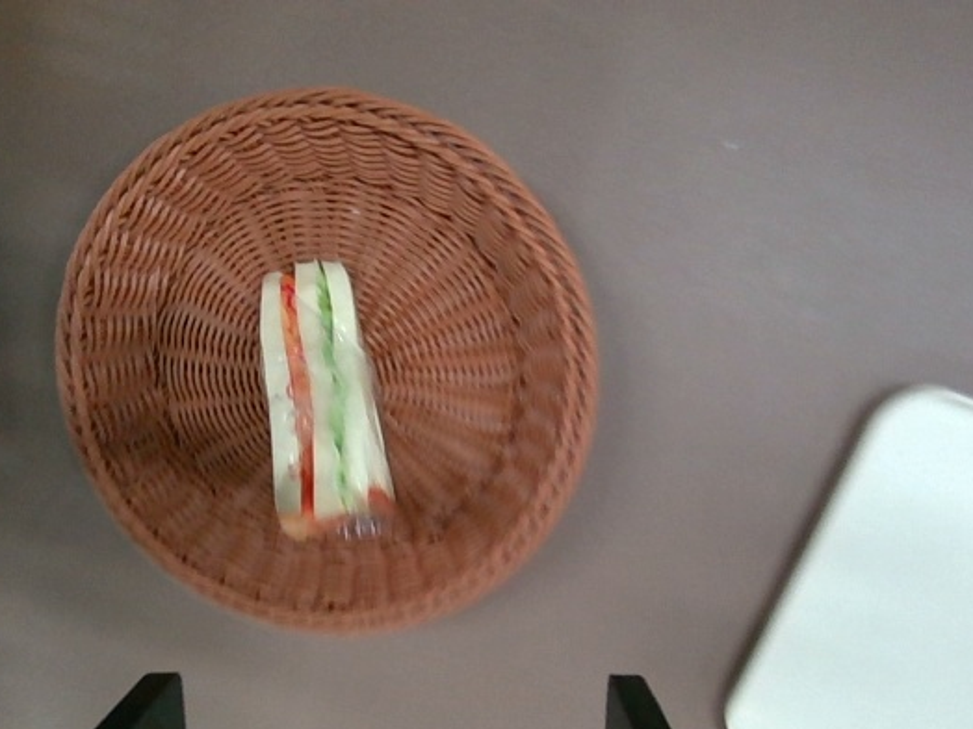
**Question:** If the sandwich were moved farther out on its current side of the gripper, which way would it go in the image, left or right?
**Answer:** Left

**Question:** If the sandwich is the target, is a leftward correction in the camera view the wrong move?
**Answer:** No

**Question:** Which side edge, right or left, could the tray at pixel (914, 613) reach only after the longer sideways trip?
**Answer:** Left

